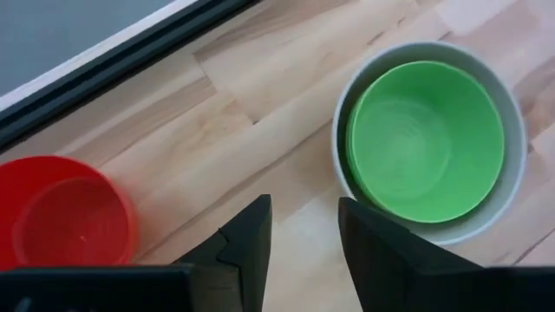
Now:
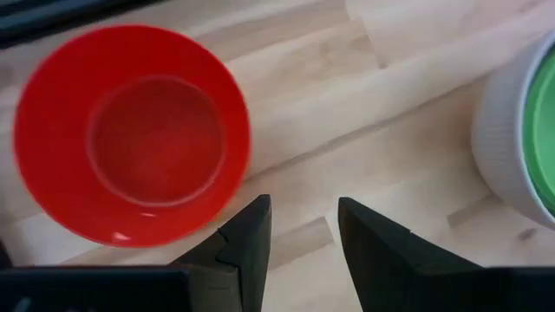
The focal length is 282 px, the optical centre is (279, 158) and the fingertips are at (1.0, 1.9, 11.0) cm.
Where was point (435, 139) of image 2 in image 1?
[313, 172]
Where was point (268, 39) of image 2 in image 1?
[151, 126]
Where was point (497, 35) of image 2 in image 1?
[350, 70]
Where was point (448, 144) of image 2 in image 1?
[323, 174]
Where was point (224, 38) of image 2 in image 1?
[115, 134]
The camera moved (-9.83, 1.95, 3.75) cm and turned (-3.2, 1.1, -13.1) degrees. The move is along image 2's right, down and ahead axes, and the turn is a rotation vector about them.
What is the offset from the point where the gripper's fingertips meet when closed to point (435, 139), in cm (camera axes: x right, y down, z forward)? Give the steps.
Match in image 1: (313, 172)
Lens distortion: small
With the camera's turn undone = (313, 172) rotated by (3.2, -1.1, 13.1) degrees = (305, 163)
Shift in x = 305 - 435 = -130 px
Pixels from centre = 305 - 279 = 26 px
Depth = (focal length * move right - pixels from centre * move ahead) / shift = (282 * (-9.83) - 26 * 3.75) / (-130) = (-2772.06 - 97.5) / (-130) = -2869.56 / (-130) = 22.1 cm
Right of the camera = (x - centre x) * depth / focal length = (435 - 279) * 22.1 / 282 = 12.2 cm
Down from the camera = (y - centre y) * depth / focal length = (139 - 158) * 22.1 / 282 = -1.5 cm
From the fingertips = (right, down, depth) - fingertips = (12.2, -1.5, 22.1) - (1.0, 1.9, 11.0) = (11.2, -3.4, 11.1) cm
Between the fingers? no
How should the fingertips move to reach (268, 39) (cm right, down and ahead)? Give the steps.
Match in image 1: (151, 126)
Lens distortion: small
With the camera's turn undone = (151, 126) rotated by (3.2, -1.1, 13.1) degrees = (156, 80)
Shift in x = 156 - 268 = -112 px
Pixels from centre = 156 - 279 = -123 px
Depth = (focal length * move right - pixels from centre * move ahead) / shift = (282 * (-9.83) - (-123) * 3.75) / (-112) = (-2772.06 - (-461.25)) / (-112) = -2310.81 / (-112) = 20.6 cm
Right of the camera = (x - centre x) * depth / focal length = (268 - 279) * 20.6 / 282 = -0.8 cm
Down from the camera = (y - centre y) * depth / focal length = (39 - 158) * 20.6 / 282 = -8.7 cm
From the fingertips = (right, down, depth) - fingertips = (-0.8, -8.7, 20.6) - (1.0, 1.9, 11.0) = (-1.8, -10.6, 9.6) cm
Between the fingers? no
